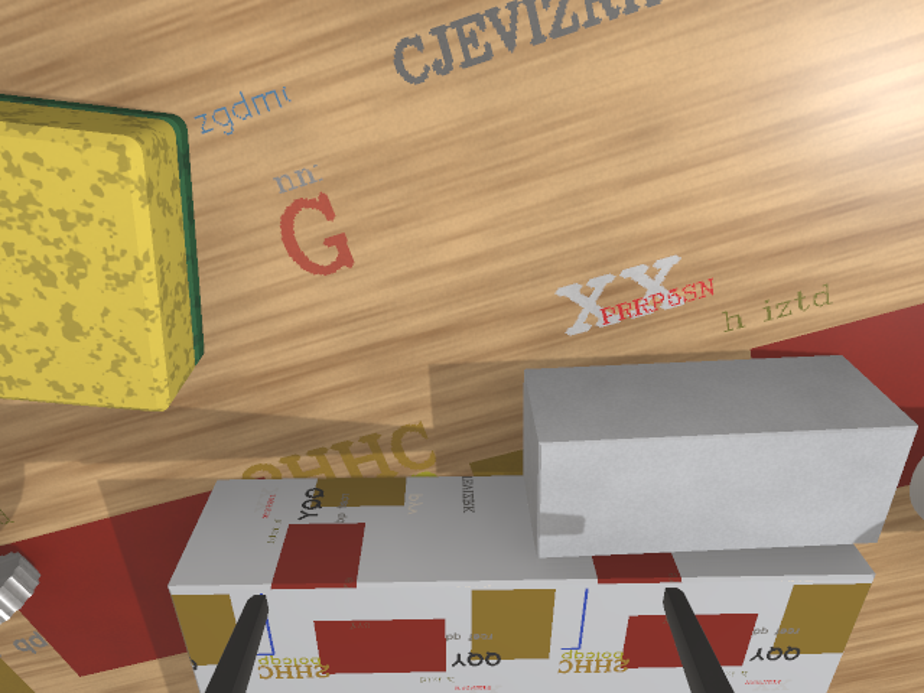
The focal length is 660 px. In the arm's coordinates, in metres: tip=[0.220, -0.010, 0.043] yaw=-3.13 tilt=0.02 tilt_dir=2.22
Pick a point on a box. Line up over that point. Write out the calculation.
Box: at (488, 596)
Spot straight below the gripper: (460, 445)
Gap right in the image ≈ 0.005 m
Gap up in the image ≈ -0.015 m
Image right, in the arm's axes = (cos(yaw), sin(yaw)) = (cos(-3.13), sin(-3.13)) = (-1.000, -0.012)
Image up, in the arm's axes = (-sin(yaw), cos(yaw)) = (0.012, -1.000)
Move = gap right × image right + gap up × image up = 0.005 × (-1.000, -0.012) + (-0.015) × (0.012, -1.000) = (-0.005, 0.015) m
Target = tip + move = (0.220, -0.010) + (-0.005, 0.015) = (0.215, 0.005) m
Length of the move = √((-0.005)² + 0.015²) = 0.016 m
Lined up to begin with (within 0.02 m)? 0.016 < 0.02, so yes
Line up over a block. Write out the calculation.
Block: at (709, 455)
Spot straight below the gripper: (460, 445)
Gap right in the image ≈ 0.053 m
Gap up in the image ≈ 0.020 m
Image right, in the arm's axes = (cos(yaw), sin(yaw)) = (cos(-3.13), sin(-3.13)) = (-1.000, -0.012)
Image up, in the arm's axes = (-sin(yaw), cos(yaw)) = (0.012, -1.000)
Move = gap right × image right + gap up × image up = 0.053 × (-1.000, -0.012) + 0.020 × (0.012, -1.000) = (-0.053, -0.021) m
Target = tip + move = (0.220, -0.010) + (-0.053, -0.021) = (0.167, -0.031) m
Length of the move = √((-0.053)² + (-0.021)²) = 0.057 m
Lined up to begin with (within 0.02 m)? 0.057 ≥ 0.02, so no
